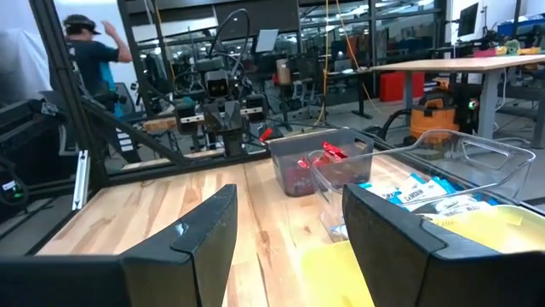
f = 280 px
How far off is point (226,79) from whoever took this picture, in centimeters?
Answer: 56.0 cm, roughly.
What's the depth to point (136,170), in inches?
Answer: It's 29.1 in away.
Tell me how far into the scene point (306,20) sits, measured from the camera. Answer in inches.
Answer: About 130.1 in.
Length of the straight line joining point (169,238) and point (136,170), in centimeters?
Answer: My estimate is 75.6 cm.
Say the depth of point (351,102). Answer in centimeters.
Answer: Roughly 396.1 cm.
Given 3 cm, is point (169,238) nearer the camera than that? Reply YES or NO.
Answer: NO.
